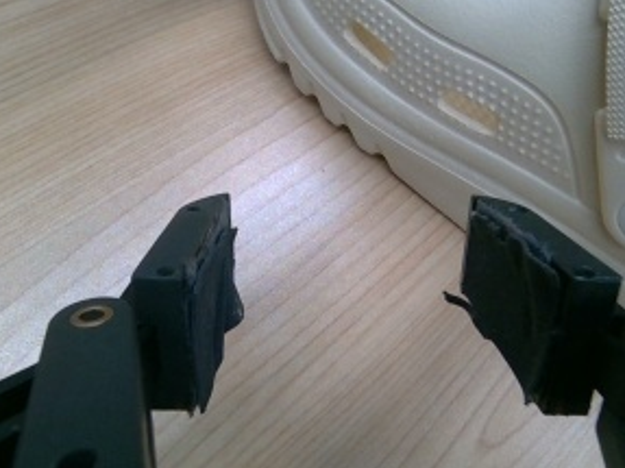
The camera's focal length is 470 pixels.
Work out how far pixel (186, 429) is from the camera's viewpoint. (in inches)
About 5 inches.
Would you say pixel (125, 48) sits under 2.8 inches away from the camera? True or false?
False.
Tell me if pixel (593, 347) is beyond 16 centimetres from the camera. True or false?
False.
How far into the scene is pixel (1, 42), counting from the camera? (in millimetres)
About 157 millimetres.
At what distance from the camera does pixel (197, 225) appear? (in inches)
About 3 inches.
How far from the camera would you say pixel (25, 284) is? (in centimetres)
About 13 centimetres.
